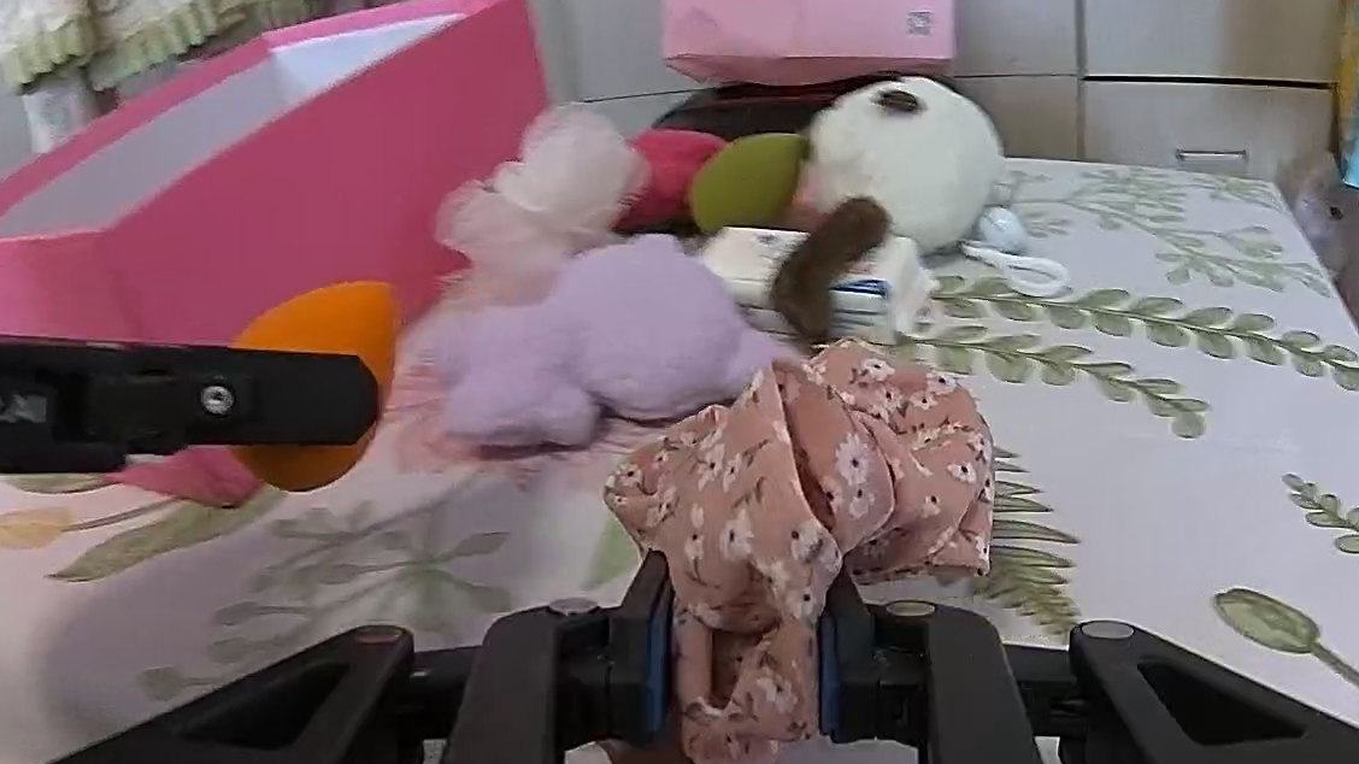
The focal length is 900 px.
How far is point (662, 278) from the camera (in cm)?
30.0
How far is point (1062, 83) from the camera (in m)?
1.008
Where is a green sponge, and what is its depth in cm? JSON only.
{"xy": [748, 181], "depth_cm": 36.2}
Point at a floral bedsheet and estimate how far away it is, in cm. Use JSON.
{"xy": [1206, 434], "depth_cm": 24.8}
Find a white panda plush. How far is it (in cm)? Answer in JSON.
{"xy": [905, 157], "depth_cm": 32.3}
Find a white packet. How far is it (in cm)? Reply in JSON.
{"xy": [746, 260], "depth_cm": 33.1}
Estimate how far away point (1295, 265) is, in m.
0.325
